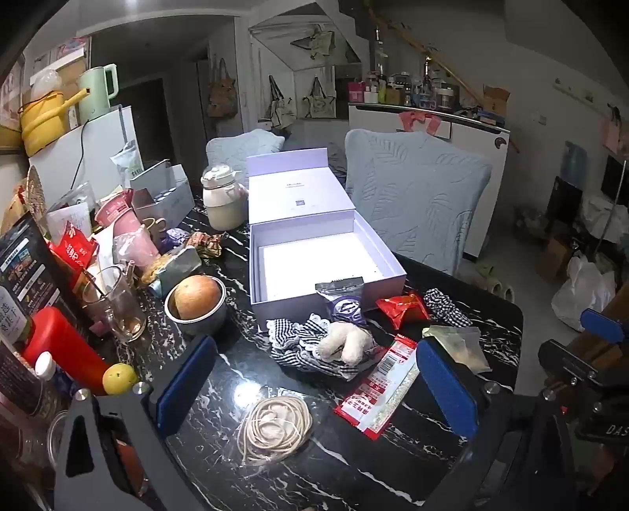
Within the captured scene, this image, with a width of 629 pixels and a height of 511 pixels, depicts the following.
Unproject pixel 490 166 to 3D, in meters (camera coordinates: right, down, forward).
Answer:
(0.451, -0.254, 0.456)

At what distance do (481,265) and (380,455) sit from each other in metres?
1.765

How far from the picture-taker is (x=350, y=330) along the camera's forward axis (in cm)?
24.7

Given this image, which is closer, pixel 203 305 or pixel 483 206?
pixel 203 305

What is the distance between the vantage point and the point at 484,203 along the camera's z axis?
1274 millimetres

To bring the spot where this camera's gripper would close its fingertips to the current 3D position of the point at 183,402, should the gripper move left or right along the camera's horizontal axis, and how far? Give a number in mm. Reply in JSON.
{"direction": "left", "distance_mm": 48}

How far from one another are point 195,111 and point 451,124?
298.1 cm

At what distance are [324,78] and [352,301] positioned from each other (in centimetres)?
276.9

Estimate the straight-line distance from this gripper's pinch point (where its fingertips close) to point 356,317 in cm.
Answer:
15.8

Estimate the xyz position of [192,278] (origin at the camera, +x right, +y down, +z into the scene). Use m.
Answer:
(-0.173, 0.018, 0.313)

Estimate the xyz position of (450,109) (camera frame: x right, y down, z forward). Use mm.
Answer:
(946, -1079, 1205)

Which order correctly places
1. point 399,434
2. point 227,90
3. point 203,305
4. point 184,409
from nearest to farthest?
point 184,409
point 399,434
point 203,305
point 227,90

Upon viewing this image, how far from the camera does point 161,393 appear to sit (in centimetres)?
6.1

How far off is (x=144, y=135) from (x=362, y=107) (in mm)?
3160

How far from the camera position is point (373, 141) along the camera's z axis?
0.649 m

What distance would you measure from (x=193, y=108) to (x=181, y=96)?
1.265ft

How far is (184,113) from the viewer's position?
2.538m

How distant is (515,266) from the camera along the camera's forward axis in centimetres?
145.4

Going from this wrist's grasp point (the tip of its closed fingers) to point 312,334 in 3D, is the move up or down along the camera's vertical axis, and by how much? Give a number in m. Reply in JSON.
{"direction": "down", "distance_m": 0.040}

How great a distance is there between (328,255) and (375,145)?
16.61 inches

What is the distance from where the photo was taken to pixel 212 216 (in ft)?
1.769

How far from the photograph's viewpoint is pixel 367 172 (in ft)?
2.233

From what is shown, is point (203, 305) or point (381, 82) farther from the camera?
point (381, 82)

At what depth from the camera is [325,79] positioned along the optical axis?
209.6 cm

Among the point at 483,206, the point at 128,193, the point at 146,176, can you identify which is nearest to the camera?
the point at 128,193

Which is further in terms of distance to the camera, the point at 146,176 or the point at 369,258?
the point at 146,176

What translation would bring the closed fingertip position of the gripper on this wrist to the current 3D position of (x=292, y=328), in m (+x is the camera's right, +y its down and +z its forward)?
(-0.025, 0.040, 0.151)
